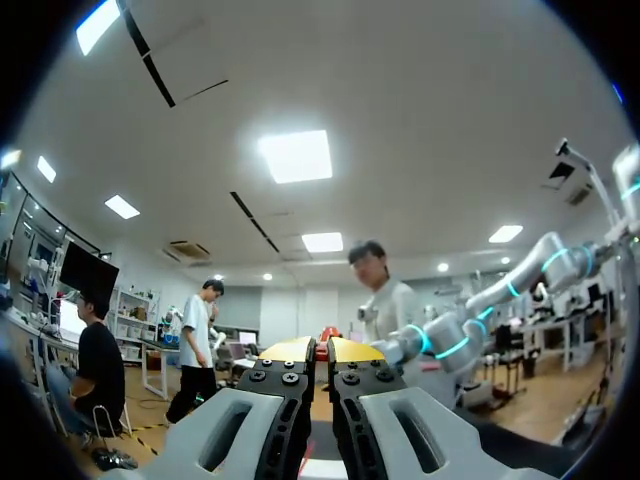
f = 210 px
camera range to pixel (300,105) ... 1.35 m
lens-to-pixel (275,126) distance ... 1.51 m
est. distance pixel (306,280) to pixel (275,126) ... 3.92 m
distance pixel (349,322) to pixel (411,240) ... 2.52 m
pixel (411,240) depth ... 3.50 m
